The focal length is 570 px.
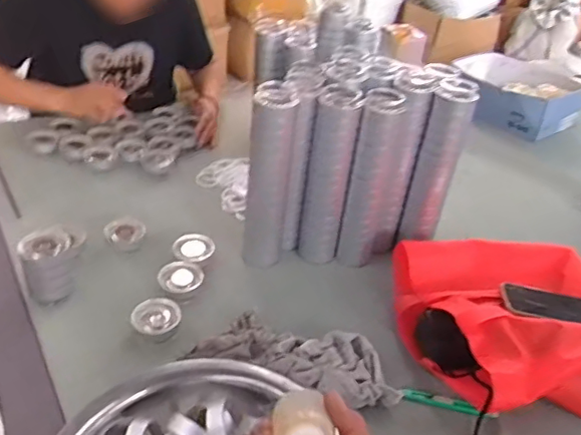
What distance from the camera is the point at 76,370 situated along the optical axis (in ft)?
2.424

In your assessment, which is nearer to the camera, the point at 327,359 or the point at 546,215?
the point at 327,359

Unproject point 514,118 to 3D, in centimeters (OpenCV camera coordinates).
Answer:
(54.6, -24.1, 135.6)

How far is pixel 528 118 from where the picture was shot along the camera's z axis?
1.340 metres

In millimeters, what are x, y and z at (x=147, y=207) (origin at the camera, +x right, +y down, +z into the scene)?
(-265, -18, 1058)

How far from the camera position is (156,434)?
0.629 meters

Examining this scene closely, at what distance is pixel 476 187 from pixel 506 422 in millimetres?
679

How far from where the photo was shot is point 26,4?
1178mm

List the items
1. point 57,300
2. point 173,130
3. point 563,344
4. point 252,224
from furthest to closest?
1. point 173,130
2. point 252,224
3. point 57,300
4. point 563,344

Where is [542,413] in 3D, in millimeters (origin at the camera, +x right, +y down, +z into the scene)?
(315, 245, 693)

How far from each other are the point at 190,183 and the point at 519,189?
677 millimetres

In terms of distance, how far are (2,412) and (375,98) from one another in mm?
633

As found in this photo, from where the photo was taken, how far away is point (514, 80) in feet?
5.019

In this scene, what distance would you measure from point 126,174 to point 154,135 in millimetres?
125

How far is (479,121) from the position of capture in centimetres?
141.5

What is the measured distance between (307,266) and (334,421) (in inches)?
21.76

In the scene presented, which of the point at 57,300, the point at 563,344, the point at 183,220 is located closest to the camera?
the point at 563,344

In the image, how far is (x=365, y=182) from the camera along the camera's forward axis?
2.949 feet

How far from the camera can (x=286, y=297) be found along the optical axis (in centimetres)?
89.7

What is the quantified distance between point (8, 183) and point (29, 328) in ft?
1.245

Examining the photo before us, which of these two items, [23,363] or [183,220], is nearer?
[23,363]

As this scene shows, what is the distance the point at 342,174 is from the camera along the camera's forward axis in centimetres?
88.4

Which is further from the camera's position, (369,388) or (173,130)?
(173,130)
